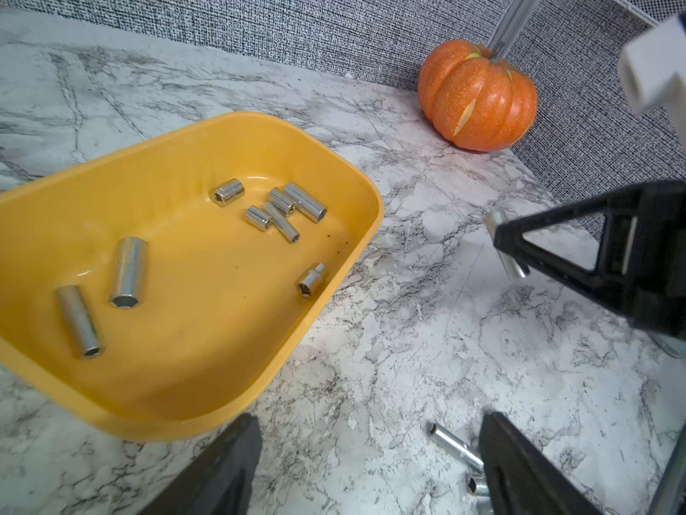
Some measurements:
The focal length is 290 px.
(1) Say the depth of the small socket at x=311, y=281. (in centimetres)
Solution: ~24.0 centimetres
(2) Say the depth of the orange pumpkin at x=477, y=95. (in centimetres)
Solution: ~45.2 centimetres
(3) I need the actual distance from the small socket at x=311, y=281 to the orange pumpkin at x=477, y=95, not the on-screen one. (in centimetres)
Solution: ~40.1 centimetres
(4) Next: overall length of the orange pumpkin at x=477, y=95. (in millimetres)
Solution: ~202 millimetres
